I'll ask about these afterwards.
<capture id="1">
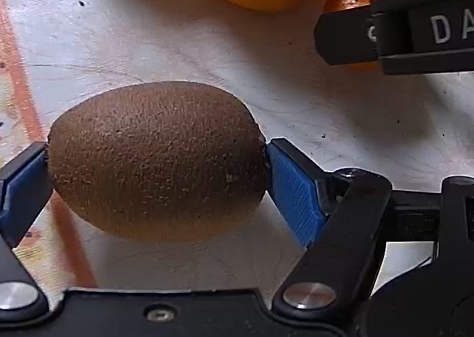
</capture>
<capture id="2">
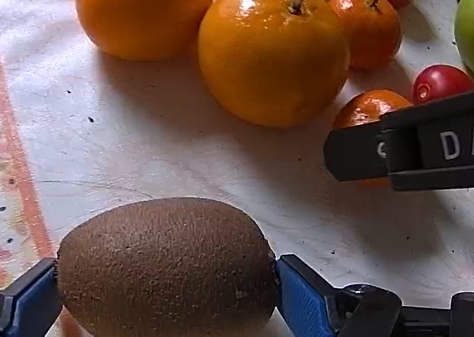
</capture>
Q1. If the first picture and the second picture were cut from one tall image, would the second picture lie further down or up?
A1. Up

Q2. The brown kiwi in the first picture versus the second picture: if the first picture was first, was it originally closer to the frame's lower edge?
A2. No

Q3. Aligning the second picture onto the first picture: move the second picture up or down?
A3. Up

